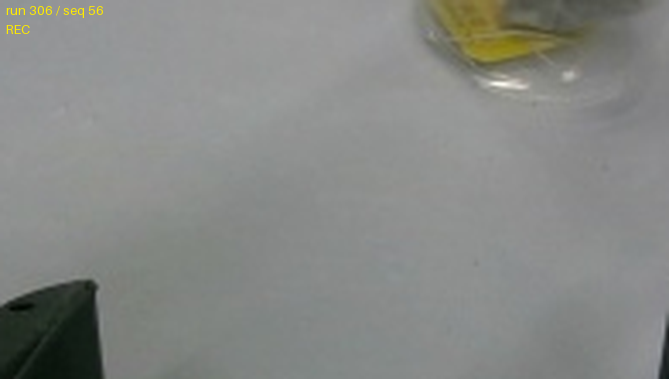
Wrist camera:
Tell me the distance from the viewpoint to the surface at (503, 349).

roughly 4.6in

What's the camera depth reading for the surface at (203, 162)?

roughly 5.4in

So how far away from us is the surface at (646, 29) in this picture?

roughly 6.5in

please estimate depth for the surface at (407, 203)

roughly 5.3in

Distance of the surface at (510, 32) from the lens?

roughly 6.1in

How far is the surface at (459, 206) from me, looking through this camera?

roughly 5.3in

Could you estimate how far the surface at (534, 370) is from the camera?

roughly 4.5in

